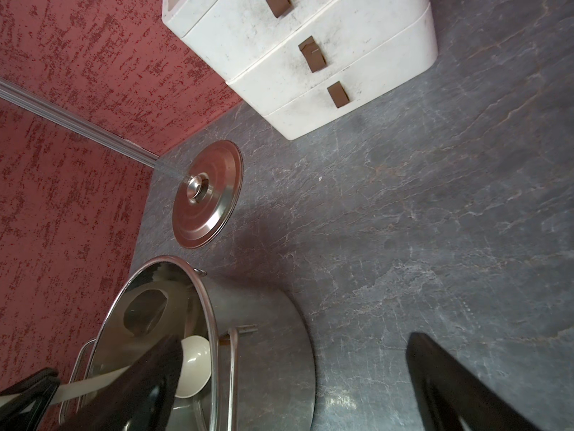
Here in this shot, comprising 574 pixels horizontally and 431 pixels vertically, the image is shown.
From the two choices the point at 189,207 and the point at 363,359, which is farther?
the point at 189,207

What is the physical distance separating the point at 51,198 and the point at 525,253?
972mm

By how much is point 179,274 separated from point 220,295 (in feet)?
0.318

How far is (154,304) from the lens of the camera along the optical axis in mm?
358

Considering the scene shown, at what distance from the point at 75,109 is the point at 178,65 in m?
0.378

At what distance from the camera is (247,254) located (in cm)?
45.1

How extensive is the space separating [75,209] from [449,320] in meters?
0.904

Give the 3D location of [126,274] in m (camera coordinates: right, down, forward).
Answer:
(-0.505, 0.171, 0.773)

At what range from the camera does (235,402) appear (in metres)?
0.177

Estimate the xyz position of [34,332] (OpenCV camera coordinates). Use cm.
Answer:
(-60.9, 26.2, 59.7)

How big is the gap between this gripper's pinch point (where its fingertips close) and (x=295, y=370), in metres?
0.220

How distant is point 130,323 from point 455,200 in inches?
17.76

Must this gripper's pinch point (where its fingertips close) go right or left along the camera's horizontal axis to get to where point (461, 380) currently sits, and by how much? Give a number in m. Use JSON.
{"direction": "right", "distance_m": 0.047}

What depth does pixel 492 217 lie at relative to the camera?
0.248 m

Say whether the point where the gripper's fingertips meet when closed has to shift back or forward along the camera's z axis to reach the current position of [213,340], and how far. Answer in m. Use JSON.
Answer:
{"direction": "forward", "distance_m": 0.111}

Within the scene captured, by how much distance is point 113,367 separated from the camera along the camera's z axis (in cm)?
33.7

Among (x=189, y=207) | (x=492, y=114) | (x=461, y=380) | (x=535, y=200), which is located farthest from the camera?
(x=189, y=207)

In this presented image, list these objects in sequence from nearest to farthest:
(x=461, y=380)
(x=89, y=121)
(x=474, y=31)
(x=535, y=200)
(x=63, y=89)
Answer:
(x=461, y=380), (x=535, y=200), (x=474, y=31), (x=63, y=89), (x=89, y=121)

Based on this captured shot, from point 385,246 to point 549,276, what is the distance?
0.144 m

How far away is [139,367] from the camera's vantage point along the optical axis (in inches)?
3.02

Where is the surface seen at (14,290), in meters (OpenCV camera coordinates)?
(-0.643, 0.165, 0.583)

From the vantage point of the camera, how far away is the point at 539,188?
23.2cm

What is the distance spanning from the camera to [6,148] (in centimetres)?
61.2

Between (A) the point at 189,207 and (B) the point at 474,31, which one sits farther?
(A) the point at 189,207

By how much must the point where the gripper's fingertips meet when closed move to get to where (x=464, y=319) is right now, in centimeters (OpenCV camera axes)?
(17.5, 4.8, 14.4)

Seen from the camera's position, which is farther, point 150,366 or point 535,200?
point 535,200

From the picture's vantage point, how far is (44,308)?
616mm
